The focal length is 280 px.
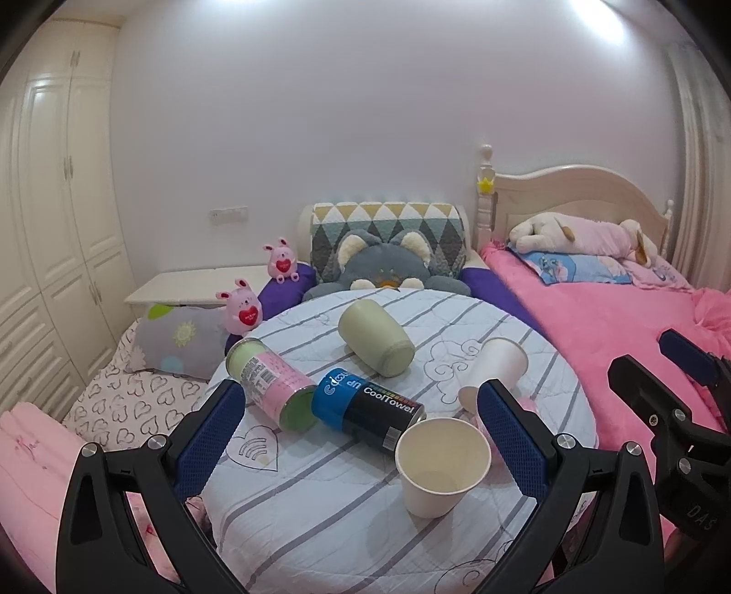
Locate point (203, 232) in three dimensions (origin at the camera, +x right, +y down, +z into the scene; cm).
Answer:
(-87.2, -38.1, 138.1)

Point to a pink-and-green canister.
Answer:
(270,384)

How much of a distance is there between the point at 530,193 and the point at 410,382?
4.118 feet

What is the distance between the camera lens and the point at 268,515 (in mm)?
199

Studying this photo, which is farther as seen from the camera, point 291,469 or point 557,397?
point 557,397

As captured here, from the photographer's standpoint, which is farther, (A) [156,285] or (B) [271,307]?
(A) [156,285]

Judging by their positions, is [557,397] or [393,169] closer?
[557,397]

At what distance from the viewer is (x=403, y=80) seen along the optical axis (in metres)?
0.97

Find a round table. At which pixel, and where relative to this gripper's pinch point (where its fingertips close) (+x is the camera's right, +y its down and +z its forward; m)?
[319, 511], offset (-0.036, 0.161, 0.076)

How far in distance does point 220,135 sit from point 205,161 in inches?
6.36

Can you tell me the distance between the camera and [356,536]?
0.18 metres

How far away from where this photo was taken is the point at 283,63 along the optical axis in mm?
941

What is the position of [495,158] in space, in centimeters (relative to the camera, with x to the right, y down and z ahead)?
(64.6, -67.2, 110.1)

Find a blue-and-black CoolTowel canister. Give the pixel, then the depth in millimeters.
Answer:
(368, 411), 258 millimeters

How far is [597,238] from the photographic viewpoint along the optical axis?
102.0cm

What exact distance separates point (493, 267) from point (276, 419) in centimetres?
110.7

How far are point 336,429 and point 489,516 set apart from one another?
191 millimetres

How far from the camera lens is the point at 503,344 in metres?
0.32

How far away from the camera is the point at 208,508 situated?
20.2 cm

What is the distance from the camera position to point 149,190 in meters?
1.26

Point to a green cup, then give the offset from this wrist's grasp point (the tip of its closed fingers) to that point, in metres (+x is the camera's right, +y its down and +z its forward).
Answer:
[376,338], offset (0.023, 0.015, 0.237)
